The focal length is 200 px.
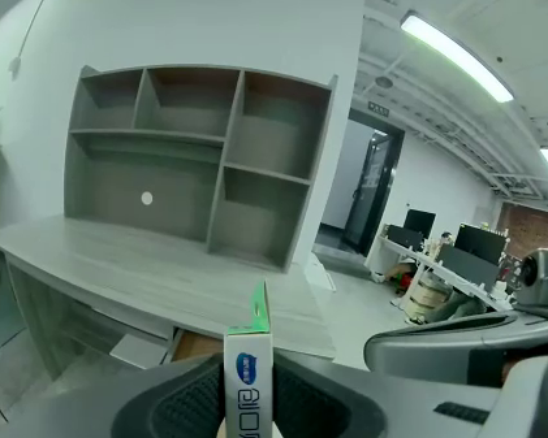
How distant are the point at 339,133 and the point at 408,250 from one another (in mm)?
2734

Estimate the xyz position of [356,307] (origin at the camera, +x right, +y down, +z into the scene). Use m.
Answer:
(1.011, 1.010, 2.148)

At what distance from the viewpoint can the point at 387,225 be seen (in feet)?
11.204

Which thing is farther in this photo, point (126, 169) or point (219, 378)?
point (126, 169)

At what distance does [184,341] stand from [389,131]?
422.4cm

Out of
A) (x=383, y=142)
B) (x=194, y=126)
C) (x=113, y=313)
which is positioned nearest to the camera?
(x=113, y=313)

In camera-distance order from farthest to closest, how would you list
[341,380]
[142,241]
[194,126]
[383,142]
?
[383,142]
[194,126]
[142,241]
[341,380]

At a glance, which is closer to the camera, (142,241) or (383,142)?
(142,241)

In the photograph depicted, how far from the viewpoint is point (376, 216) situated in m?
3.637

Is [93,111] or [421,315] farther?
[421,315]

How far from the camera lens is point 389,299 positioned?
8.807 feet

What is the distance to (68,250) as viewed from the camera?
330 mm

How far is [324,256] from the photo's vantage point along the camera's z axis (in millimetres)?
3291

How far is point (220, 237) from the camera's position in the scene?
0.677 m

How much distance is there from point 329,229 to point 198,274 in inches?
162.69

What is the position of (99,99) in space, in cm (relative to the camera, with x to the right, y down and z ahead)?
(-64.5, -51.7, 55.9)

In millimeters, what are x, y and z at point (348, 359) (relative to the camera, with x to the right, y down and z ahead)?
(613, 1036, 1246)

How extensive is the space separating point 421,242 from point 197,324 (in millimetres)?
3199

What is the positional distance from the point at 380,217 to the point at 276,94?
11.699ft

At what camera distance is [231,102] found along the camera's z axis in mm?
620

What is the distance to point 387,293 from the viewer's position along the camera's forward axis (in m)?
2.940

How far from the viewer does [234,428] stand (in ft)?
0.192

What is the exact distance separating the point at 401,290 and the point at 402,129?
111.45 inches
